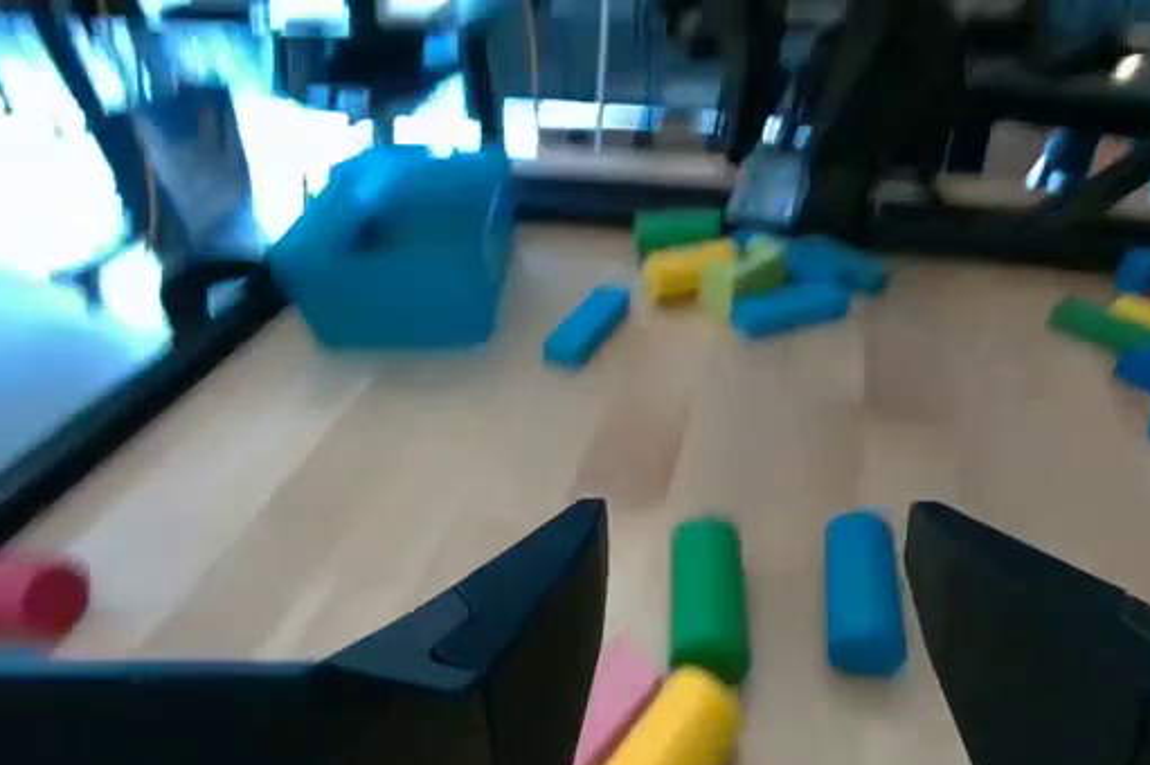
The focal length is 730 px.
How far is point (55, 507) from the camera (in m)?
0.34
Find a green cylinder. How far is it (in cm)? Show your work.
Pixel: (707, 595)
Endpoints: (671, 600), (746, 600)
Size in the image = 746 − 671 = 75 px
Actual size ≈ 2.8 cm
Depth = focal length × actual size ÷ size in the image = 730 × 2.8 ÷ 75 = 27.3 cm
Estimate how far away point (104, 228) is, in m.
2.60
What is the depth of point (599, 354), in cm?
45.0
